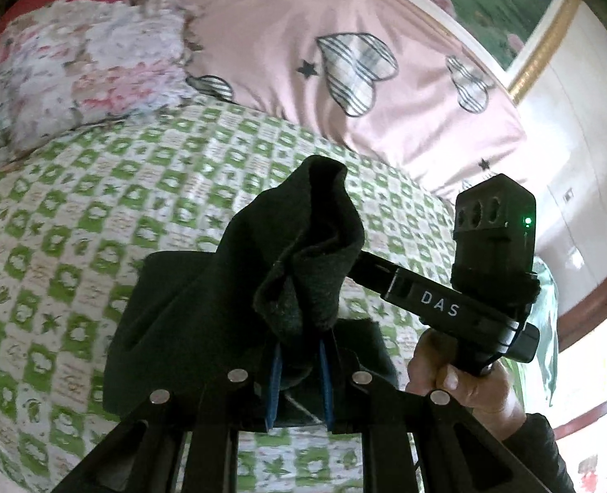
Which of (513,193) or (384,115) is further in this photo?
(384,115)

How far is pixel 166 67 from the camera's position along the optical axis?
351mm

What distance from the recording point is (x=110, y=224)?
24.4 cm

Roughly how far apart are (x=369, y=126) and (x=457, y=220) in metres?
0.419

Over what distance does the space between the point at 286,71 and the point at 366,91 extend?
17.5 cm

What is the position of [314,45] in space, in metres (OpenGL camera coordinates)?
(0.023, 0.398, -0.392)

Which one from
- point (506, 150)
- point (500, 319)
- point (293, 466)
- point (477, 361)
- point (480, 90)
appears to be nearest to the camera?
point (500, 319)

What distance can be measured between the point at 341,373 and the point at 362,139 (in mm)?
567

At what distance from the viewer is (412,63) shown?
0.441 m

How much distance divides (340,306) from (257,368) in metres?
0.260

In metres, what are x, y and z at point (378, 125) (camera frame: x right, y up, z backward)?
(0.172, 0.279, -0.527)

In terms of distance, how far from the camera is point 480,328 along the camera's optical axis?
0.327 feet

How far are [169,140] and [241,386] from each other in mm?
420

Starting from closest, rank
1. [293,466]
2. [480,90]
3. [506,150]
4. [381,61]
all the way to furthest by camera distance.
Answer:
[293,466]
[381,61]
[480,90]
[506,150]

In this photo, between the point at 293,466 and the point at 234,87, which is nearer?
the point at 293,466

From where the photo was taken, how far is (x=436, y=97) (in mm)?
498

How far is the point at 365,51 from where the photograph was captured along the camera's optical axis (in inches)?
16.19

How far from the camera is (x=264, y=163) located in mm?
429

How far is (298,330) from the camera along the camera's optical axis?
0.334ft

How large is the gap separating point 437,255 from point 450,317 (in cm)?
46.8

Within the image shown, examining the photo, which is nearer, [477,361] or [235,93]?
[477,361]

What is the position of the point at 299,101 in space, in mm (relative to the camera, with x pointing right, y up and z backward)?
(-6, 315, -493)

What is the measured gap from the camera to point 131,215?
0.876 ft
